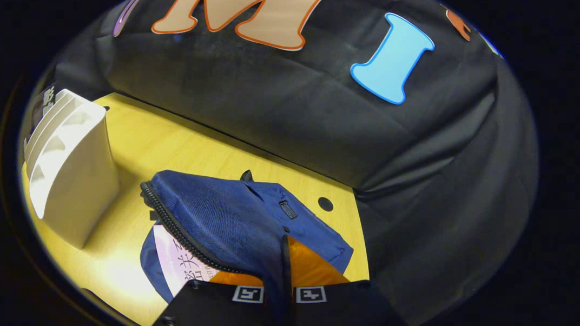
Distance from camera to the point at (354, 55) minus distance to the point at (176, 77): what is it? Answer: approximately -5.3 centimeters
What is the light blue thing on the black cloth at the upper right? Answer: A cutout letter I
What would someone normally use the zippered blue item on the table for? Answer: It's a pouch or bag, normally used for holding and carrying small belongings.
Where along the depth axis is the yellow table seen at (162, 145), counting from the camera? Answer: approximately 36.1 centimeters
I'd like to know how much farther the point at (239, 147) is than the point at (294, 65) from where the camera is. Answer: approximately 19.0 centimeters
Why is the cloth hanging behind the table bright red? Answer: It isn't red; it's black.
